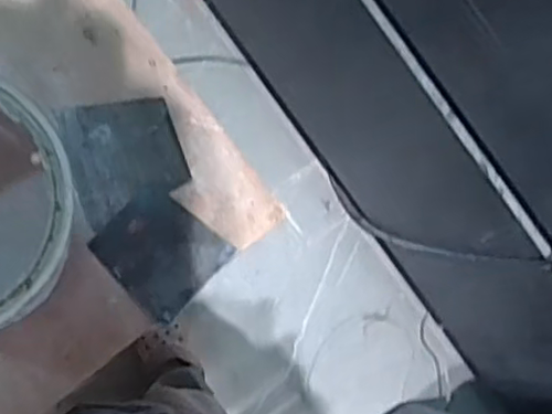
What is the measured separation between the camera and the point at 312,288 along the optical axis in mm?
1427

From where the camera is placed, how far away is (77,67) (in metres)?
0.596

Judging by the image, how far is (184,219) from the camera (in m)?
0.611

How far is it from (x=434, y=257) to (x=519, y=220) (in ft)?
0.898

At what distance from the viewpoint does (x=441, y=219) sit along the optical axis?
118.9 cm

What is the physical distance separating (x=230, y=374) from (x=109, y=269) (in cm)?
81.1

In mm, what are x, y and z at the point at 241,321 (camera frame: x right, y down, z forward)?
(-73, 227, 1376)

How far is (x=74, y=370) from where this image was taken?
568 mm

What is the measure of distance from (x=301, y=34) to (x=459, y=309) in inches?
21.94

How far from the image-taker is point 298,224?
150.3cm

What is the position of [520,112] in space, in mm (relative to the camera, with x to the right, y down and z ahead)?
(280, -108, 899)

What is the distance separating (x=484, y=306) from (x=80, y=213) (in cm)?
85.2

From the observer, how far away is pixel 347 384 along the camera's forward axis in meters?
1.410

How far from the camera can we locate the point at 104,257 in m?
0.586

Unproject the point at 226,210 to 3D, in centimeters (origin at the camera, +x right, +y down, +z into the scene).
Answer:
(-4.6, 0.4, 62.1)

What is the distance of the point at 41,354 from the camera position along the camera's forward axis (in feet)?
1.838

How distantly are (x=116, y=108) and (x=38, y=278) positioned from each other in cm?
25.1
